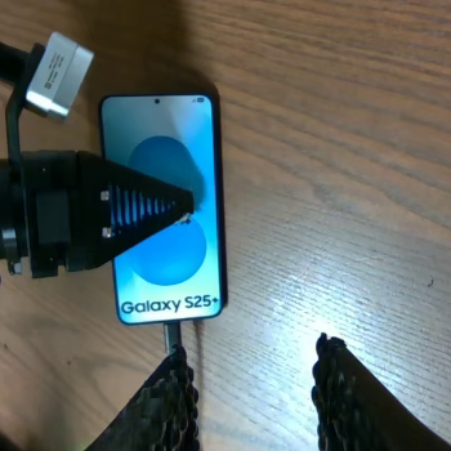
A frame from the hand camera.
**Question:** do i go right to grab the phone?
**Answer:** No.

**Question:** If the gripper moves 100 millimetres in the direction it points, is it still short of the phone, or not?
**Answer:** Yes.

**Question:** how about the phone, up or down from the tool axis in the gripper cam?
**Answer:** Up.

